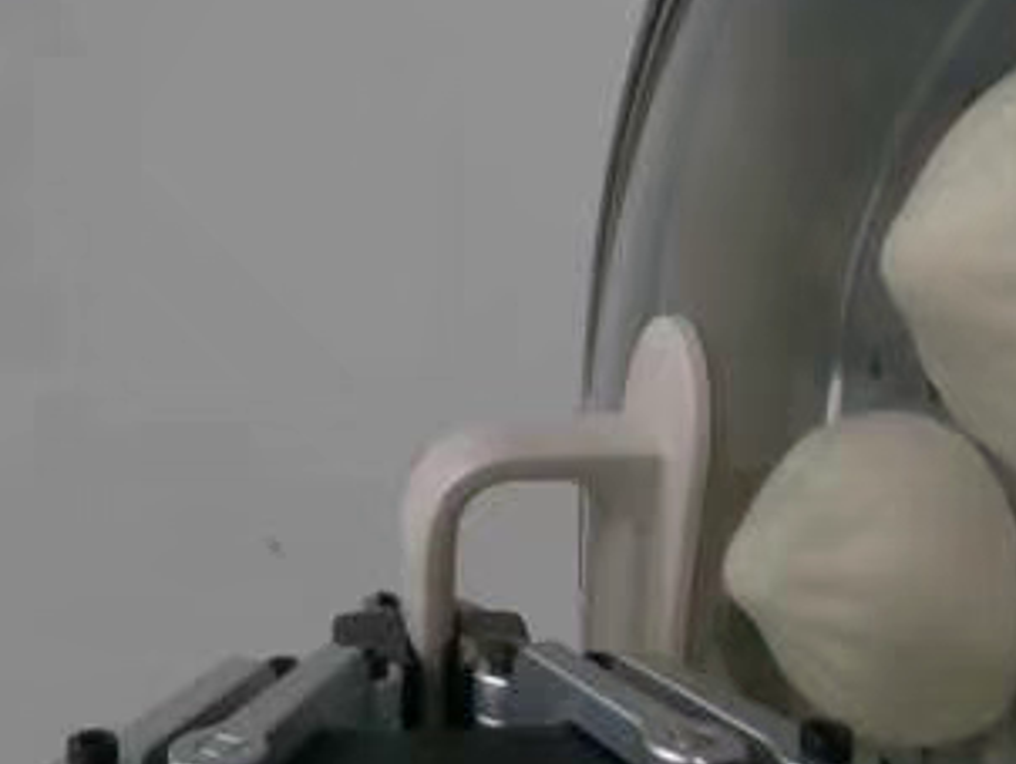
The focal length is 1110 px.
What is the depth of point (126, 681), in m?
0.512
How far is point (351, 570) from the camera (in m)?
0.507
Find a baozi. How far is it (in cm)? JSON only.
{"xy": [876, 583], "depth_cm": 23.6}
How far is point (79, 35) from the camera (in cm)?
46.8
